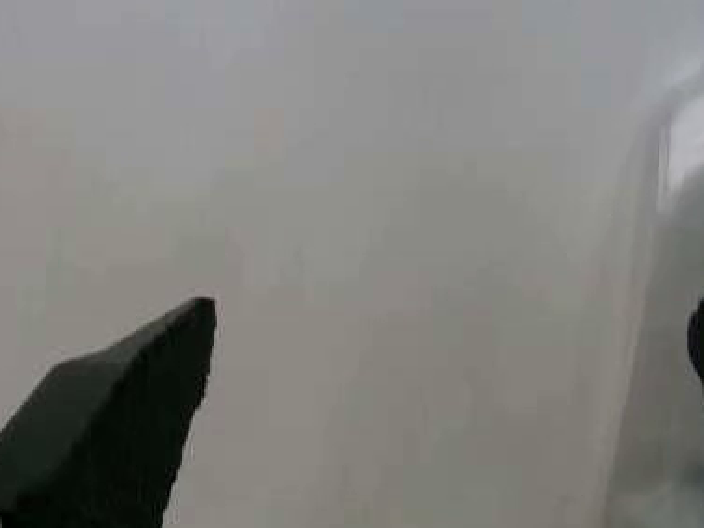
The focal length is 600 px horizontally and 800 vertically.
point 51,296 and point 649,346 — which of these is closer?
point 649,346

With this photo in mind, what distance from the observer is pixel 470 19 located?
40.2 cm

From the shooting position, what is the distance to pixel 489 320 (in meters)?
0.432

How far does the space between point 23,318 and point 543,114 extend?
1.349ft

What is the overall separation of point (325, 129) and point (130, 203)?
0.501ft

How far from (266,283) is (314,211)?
0.056 meters

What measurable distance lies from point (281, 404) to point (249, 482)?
5.9cm

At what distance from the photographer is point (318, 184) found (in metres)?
0.436

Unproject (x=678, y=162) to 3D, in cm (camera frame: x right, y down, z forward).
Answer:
(20.4, -4.8, 36.2)

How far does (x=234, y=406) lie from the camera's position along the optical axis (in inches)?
18.67

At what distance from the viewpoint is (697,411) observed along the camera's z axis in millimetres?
390

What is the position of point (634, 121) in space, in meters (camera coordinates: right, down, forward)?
(0.191, -0.072, 0.396)

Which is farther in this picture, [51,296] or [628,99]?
[51,296]

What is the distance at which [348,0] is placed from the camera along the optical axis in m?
0.412

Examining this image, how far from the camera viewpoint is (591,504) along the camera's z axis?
44.2 centimetres

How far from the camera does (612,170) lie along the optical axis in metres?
0.403

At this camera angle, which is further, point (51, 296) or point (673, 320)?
point (51, 296)

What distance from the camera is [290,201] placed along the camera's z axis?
0.441 meters

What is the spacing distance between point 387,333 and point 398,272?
3.6 centimetres

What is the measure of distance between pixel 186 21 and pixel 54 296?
0.192m

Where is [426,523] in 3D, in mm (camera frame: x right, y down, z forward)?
(60, 155, 466)
